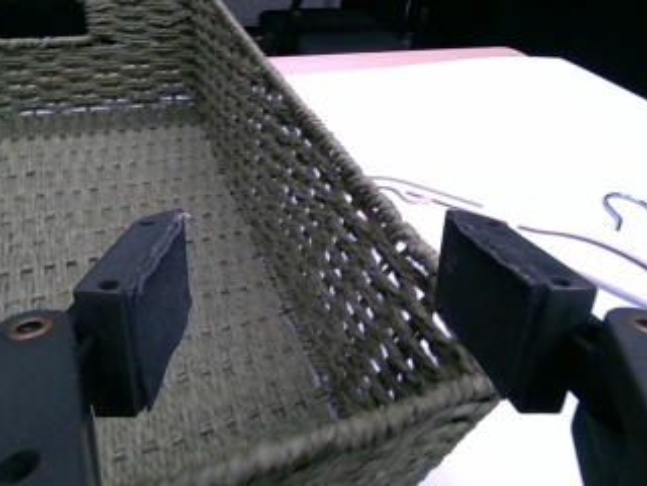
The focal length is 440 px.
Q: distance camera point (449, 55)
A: 696 millimeters
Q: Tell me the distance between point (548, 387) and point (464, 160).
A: 393 millimeters
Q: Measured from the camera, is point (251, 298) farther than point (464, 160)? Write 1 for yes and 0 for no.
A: 0
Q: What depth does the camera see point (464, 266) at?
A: 98 millimeters
